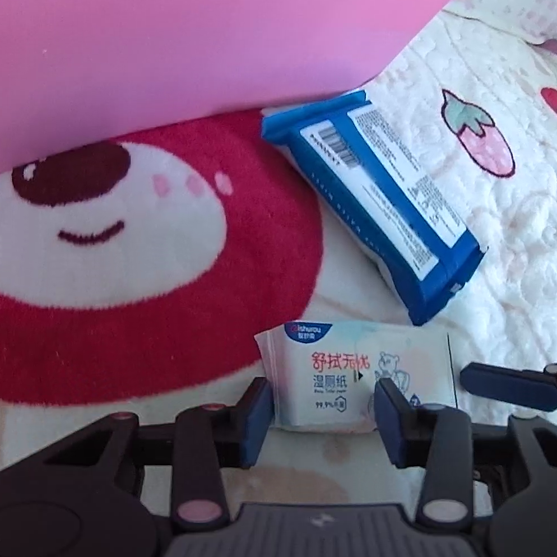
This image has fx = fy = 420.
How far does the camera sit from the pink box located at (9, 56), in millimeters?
Approximately 86 mm
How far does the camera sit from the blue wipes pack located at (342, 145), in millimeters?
Approximately 197 mm
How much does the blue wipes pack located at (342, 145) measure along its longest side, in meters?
Approximately 0.121 m
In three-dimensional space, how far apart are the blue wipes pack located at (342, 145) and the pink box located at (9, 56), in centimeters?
Approximately 15.4 cm
